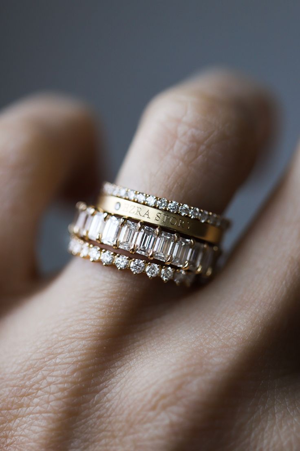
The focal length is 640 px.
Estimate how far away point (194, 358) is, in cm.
9.1
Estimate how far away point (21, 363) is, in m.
0.095
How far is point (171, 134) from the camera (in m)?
0.098
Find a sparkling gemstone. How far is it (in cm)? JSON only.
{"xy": [128, 235], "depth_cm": 9.4}
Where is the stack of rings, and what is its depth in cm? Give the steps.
Location: (148, 235)
Edge pixels: (73, 223), (218, 247)
Apparent size = √((218 - 73)² + (247 - 223)²) = 147 px
Actual size ≈ 2.2 cm
Distance = focal length × actual size / apparent size = 640 × 2.2 / 147 = 9.6 cm
